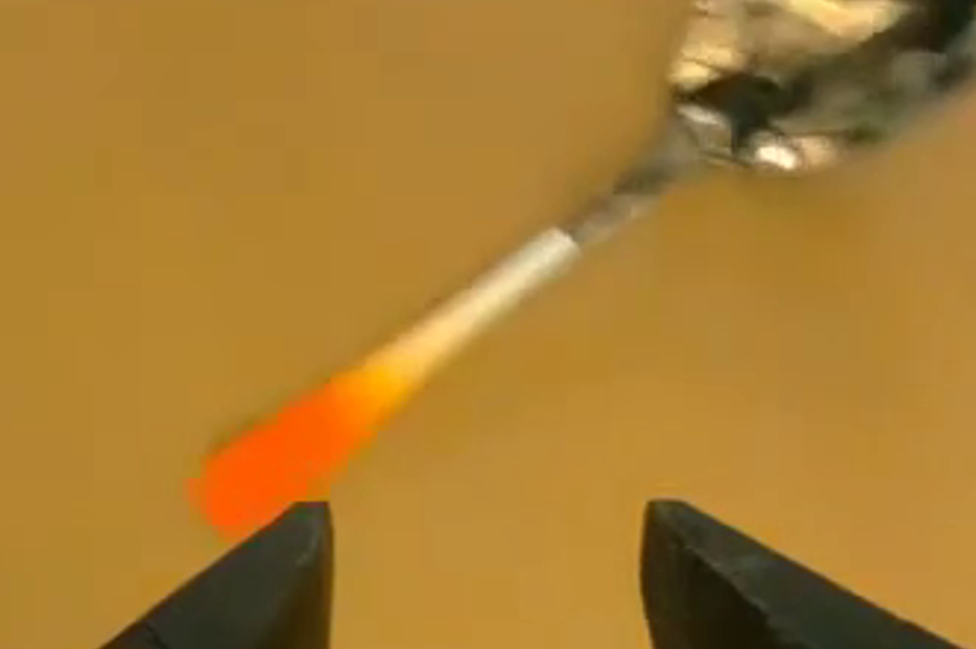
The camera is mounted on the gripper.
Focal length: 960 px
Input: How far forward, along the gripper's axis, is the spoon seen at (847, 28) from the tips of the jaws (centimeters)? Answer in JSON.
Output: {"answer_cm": 5.8}
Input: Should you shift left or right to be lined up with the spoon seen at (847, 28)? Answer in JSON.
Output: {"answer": "right"}
